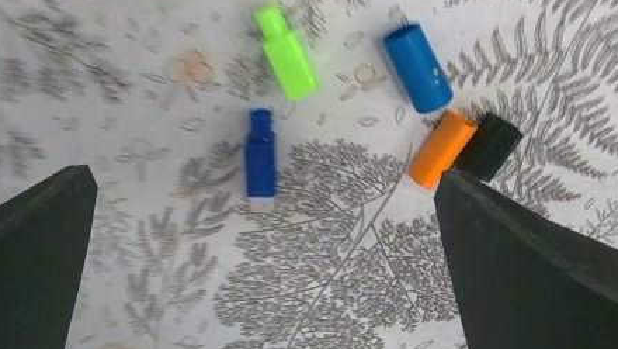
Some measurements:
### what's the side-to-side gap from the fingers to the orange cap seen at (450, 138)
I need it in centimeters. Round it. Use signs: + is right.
+7

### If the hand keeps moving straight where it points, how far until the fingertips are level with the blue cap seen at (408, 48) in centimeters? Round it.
7

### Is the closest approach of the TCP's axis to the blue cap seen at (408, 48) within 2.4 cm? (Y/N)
N

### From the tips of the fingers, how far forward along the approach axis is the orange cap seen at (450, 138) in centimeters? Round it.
6

